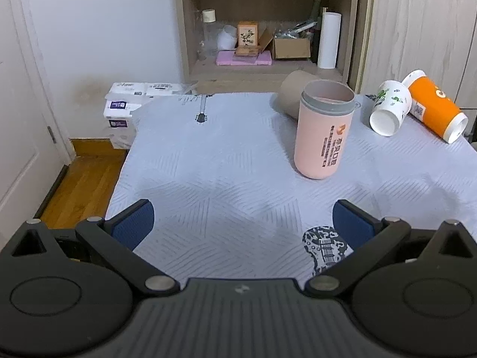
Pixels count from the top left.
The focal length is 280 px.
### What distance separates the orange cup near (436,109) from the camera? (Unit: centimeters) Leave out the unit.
39.9

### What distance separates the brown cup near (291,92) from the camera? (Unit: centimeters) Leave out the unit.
41.7

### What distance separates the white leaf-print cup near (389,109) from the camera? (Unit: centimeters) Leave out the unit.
38.9

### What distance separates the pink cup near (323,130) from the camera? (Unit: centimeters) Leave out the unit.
29.1

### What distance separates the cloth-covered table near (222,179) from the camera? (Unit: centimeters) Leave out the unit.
34.7

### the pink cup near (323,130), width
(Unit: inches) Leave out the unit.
2.3

